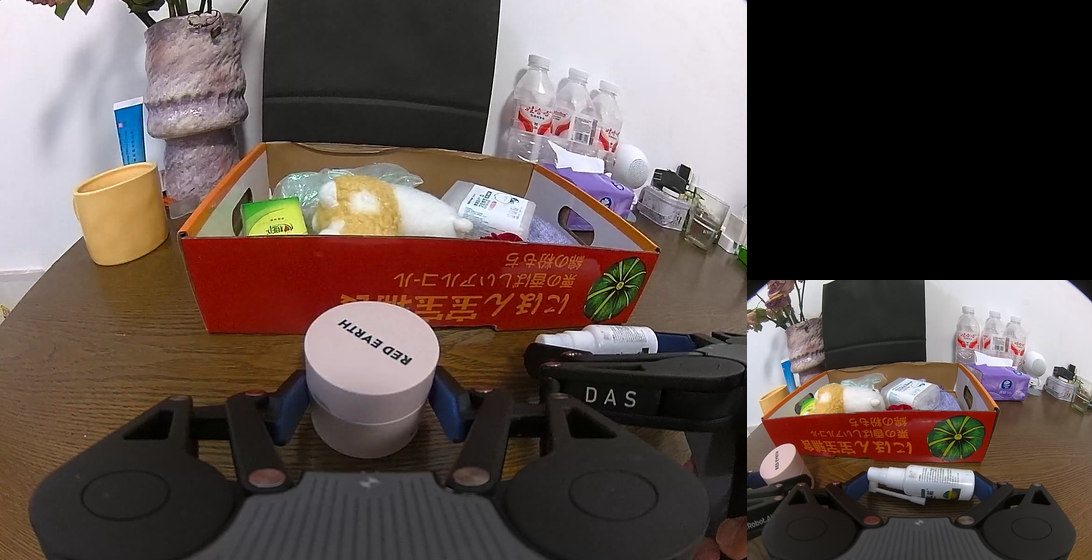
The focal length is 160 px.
Prompt: what depth is the box at pixel (881, 437) at
Answer in a sentence.
Response: The camera depth at the box at pixel (881, 437) is 16.4 cm.

Prompt: hey which is further back, the plush toy at pixel (848, 401) or the purple cloth at pixel (947, 403)
Answer in a sentence.
Response: Looking at the plush toy at pixel (848, 401) and the purple cloth at pixel (947, 403), the one further back is the purple cloth.

Prompt: Work out how far the white spray bottle at pixel (922, 482) is from the camera's viewpoint. Answer in a sentence.
Response: The distance from the camera to the white spray bottle at pixel (922, 482) is 12.0 cm.

Prompt: I wonder if the purple tissue pack at pixel (1001, 383) is further away from the camera than the white label at pixel (913, 393). Return a boolean.
Response: true

Prompt: How far apart are the purple cloth at pixel (947, 403) and the plush toy at pixel (848, 401) in real space, point to point? Answer in a sentence.
Response: The Euclidean distance from the purple cloth at pixel (947, 403) to the plush toy at pixel (848, 401) measures 15.6 cm.

Prompt: What's the z-distance of point (933, 339) from the camera? Answer in a sentence.
Response: The distance from the camera to point (933, 339) comes out to 40.1 cm.

Prompt: So how far away from us is point (903, 397) in this picture? Answer in a sentence.
Response: In this image, the depth of point (903, 397) is roughly 23.7 cm.

